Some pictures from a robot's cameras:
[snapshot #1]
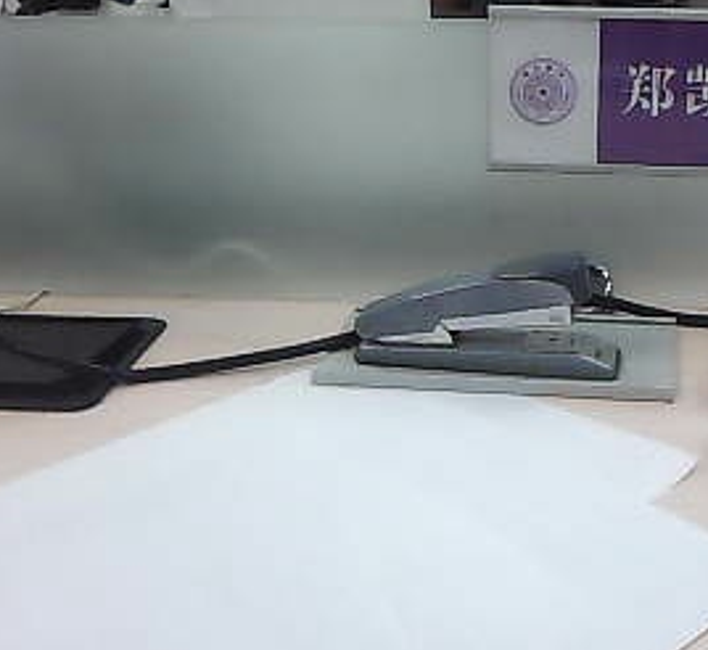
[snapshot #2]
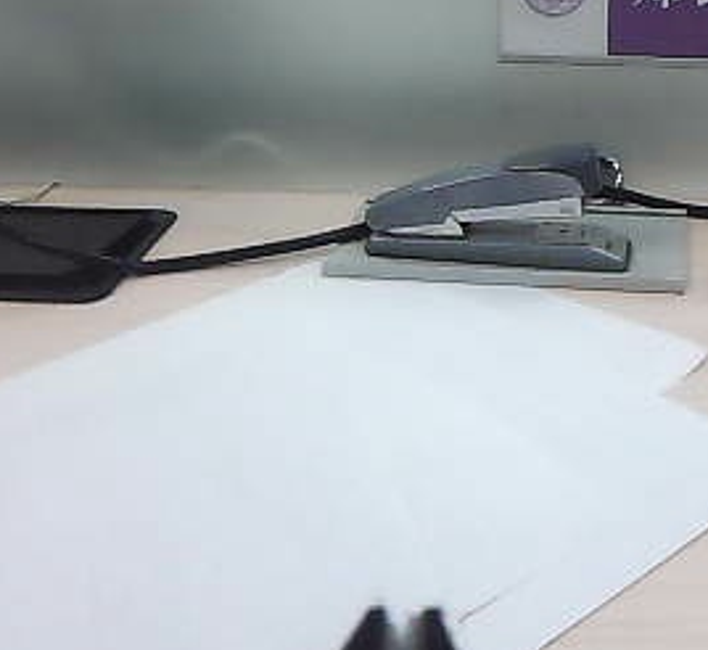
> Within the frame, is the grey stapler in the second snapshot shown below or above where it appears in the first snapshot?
Above.
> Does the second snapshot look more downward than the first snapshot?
Yes.
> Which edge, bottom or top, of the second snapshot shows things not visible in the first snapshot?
Bottom.
